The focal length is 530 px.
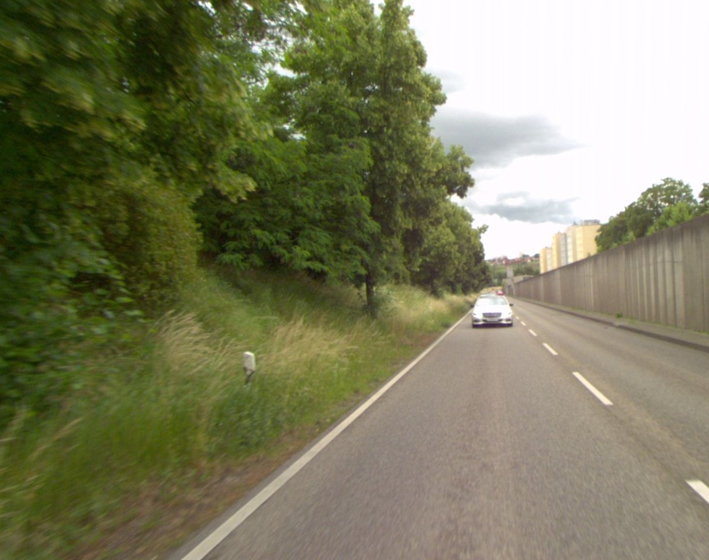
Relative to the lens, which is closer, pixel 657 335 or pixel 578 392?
pixel 578 392

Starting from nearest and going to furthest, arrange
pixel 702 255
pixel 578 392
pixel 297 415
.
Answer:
pixel 297 415, pixel 578 392, pixel 702 255

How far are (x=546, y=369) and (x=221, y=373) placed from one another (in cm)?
625

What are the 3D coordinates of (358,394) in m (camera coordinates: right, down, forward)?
(0.16, 1.96, 9.35)

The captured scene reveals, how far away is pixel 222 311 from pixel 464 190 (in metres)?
11.6

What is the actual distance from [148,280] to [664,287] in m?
15.4

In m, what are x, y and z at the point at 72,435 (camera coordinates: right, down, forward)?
(-2.17, 1.28, 5.04)

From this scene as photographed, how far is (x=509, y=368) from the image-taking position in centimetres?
1116

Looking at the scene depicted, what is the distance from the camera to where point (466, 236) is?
122 ft

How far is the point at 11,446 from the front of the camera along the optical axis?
15.1 feet

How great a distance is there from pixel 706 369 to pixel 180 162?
9.49 meters

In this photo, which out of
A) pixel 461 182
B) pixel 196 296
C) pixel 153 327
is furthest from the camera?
pixel 461 182

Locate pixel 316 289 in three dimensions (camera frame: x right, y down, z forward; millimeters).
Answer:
(-1039, 345, 19239)

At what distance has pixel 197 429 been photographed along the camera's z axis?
573cm

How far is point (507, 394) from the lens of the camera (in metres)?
8.42

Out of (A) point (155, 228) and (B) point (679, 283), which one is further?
(B) point (679, 283)

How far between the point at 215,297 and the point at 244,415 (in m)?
5.02

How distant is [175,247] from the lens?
9.47 metres

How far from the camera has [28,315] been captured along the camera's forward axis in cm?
525

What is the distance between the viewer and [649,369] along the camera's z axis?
9583 mm

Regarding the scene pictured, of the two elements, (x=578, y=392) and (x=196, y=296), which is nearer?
(x=578, y=392)

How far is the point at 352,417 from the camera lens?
25.7 feet

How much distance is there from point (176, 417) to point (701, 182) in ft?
273
